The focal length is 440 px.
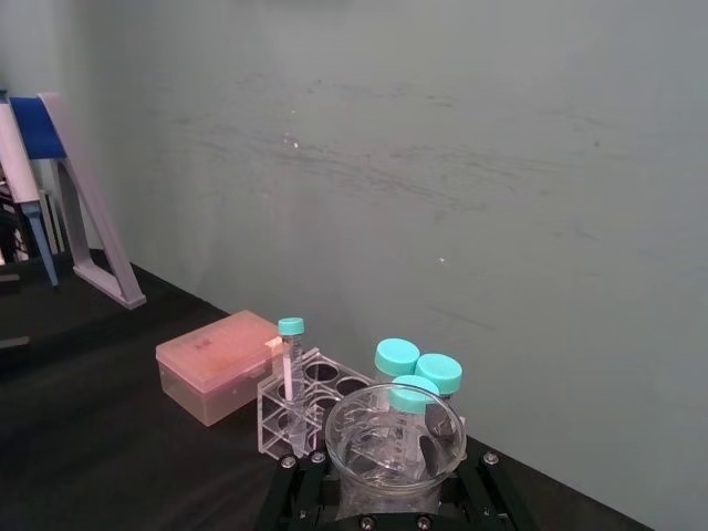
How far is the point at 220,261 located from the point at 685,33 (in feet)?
3.149

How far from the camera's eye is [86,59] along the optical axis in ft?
3.874

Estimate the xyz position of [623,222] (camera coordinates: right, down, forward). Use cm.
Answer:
(34.7, -5.6, 55.5)

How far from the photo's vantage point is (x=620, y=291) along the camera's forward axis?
0.580 meters

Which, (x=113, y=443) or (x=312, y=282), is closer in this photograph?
(x=113, y=443)

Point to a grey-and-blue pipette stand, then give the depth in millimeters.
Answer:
[90,211], 561 millimeters

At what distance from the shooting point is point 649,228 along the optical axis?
54.0 centimetres

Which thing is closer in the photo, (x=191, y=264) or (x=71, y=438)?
(x=71, y=438)

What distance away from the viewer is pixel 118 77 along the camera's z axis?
1.119 meters

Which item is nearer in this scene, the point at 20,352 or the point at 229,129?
the point at 20,352

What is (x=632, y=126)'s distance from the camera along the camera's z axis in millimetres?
520

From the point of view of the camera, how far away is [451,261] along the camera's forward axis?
0.714m

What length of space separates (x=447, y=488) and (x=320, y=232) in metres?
0.751

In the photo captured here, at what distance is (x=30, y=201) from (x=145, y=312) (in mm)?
197

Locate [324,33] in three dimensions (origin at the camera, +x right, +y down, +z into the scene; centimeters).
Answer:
(-4.8, -39.3, 73.0)

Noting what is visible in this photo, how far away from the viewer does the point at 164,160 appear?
110.5cm

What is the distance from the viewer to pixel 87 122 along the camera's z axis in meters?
1.275

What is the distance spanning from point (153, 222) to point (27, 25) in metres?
0.757
